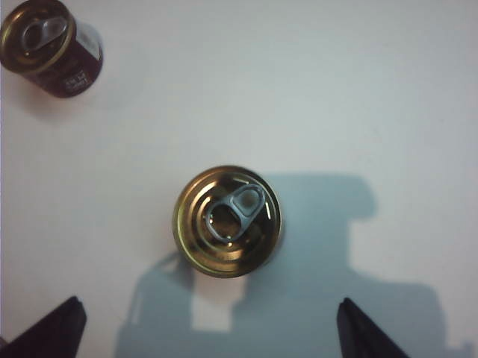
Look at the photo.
### What lateral offset do the fingertips have to make up to be aligned with the lid at pixel (37, 30)? A rough figure will do.
Left: 13 centimeters.

### Teleop check: in the wrist view, should I jog up or down to line up with the lid at pixel (37, 30), and how far? A rough figure will do.
Up: 5 centimeters.

### how much do i slide the jaws over and up or down so they're lined up on the can at pixel (47, 48)
A rough figure will do.
Left: 12 centimeters, up: 4 centimeters.

### would 8 centimeters of forward travel leave the gripper short of the lid at pixel (37, 30)
Yep.

